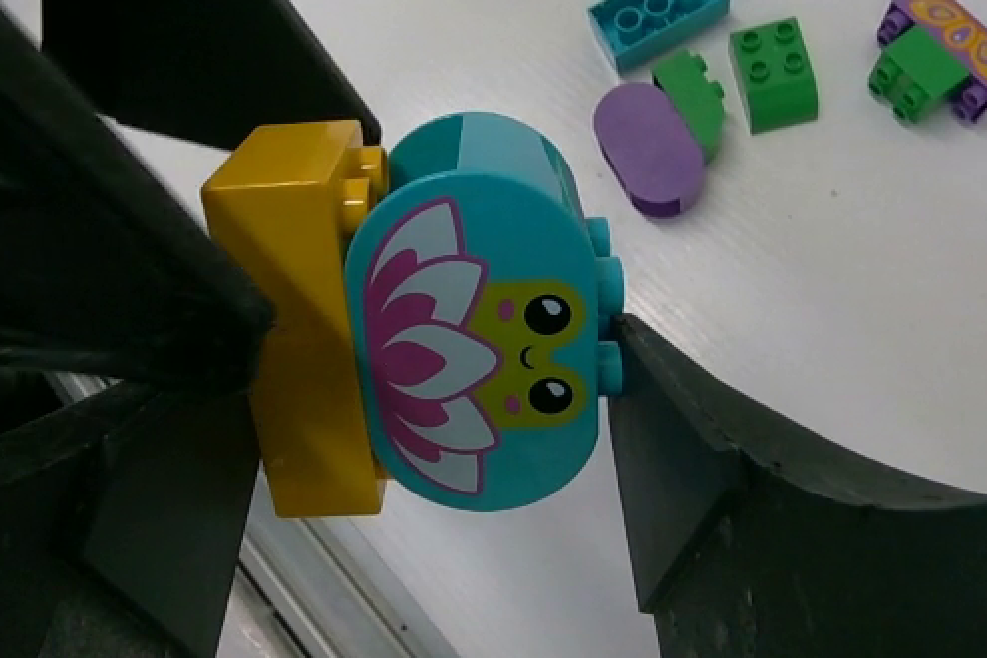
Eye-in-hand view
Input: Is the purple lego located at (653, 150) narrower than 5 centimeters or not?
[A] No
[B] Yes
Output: [B] Yes
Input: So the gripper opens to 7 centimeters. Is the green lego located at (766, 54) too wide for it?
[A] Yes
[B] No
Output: [B] No
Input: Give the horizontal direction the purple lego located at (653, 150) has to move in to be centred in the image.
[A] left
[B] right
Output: [A] left
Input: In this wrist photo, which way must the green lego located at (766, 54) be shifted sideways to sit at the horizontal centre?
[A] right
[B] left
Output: [B] left
